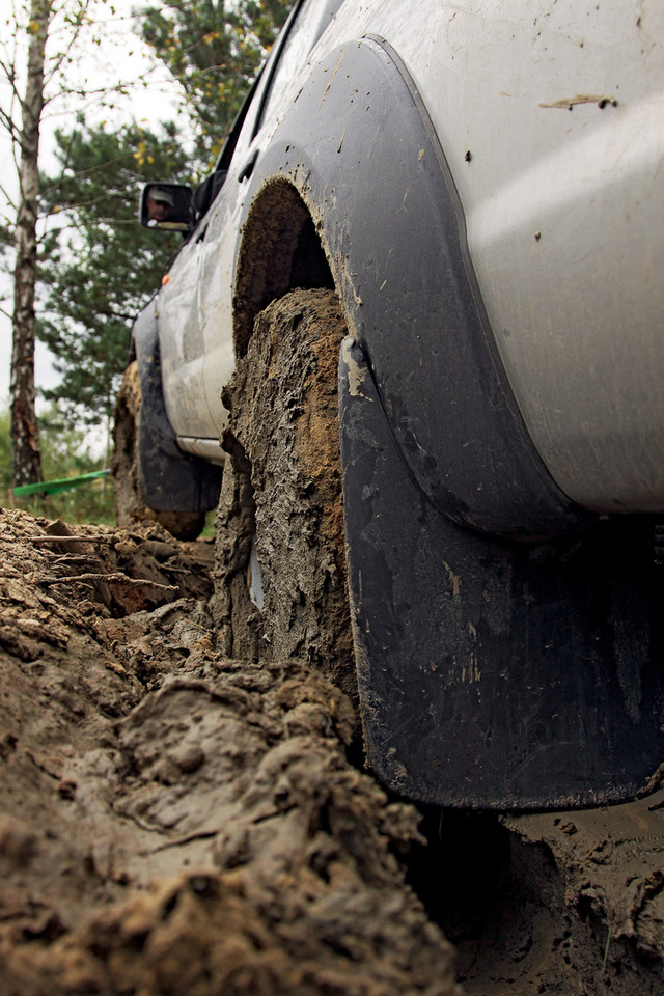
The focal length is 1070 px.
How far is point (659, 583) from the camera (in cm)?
140.3
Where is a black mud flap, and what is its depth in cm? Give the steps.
Position in the image: (160, 440)
Opposite edges: (137, 317), (185, 510)
Size in the image = √((185 − 137)² + (510 − 317)²) = 199 px
True size ≈ 58.2 cm
Depth = focal length × true size / size in the image = 1070 × 58.2 / 199 = 312.9 cm
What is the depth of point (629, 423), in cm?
111.8
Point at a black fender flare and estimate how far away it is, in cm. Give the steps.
Position in the image: (406, 286)
Opposite edges: (319, 66), (509, 535)
Size in the image = √((509 − 319)² + (535 − 66)²) = 506 px
True size ≈ 61.1 cm
Depth = focal length × true size / size in the image = 1070 × 61.1 / 506 = 129.2 cm
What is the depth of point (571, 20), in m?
1.09
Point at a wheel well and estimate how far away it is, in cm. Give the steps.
Position in the image: (275, 255)
Opposite edges: (242, 355), (294, 187)
Size in the image = √((294 − 242)² + (355 − 187)²) = 176 px
True size ≈ 29.1 cm
Depth = focal length × true size / size in the image = 1070 × 29.1 / 176 = 176.9 cm
